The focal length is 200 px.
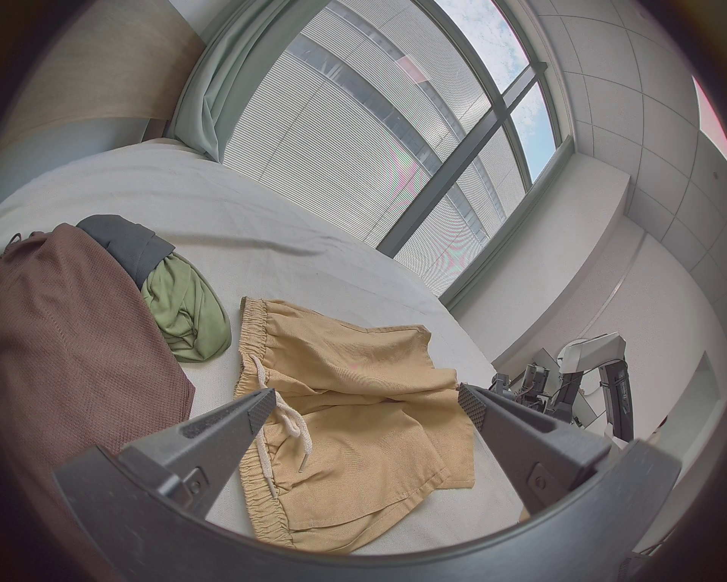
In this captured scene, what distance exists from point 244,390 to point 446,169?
1.676m

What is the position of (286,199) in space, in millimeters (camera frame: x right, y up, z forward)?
(-393, 479, 924)

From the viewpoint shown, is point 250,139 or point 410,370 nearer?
point 410,370

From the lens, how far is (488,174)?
1364mm

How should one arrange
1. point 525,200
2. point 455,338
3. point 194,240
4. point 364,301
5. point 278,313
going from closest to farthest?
1. point 278,313
2. point 194,240
3. point 364,301
4. point 455,338
5. point 525,200

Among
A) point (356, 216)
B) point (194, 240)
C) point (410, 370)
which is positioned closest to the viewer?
point (194, 240)

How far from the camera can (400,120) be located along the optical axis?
97.1 centimetres

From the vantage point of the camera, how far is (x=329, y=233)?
90.0 cm

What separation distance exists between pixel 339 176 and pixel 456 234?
115.2cm

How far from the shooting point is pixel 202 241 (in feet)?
0.970

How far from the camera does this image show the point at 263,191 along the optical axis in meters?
0.776

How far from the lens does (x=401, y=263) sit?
64.17 inches

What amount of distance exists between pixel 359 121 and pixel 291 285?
3.587 ft

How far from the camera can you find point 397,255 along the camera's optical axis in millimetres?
1554

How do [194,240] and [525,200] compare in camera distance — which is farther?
[525,200]

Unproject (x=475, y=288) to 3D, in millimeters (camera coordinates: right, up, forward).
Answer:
(1223, 30, 1937)

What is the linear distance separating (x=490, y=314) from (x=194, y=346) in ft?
7.227

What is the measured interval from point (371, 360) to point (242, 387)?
21.7cm

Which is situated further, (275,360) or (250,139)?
(250,139)

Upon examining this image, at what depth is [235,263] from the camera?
325 mm

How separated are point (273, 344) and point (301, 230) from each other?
1.881 feet

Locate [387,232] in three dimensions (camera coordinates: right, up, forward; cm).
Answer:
(19.6, 46.5, 149.6)

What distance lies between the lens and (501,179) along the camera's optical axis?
1434 mm
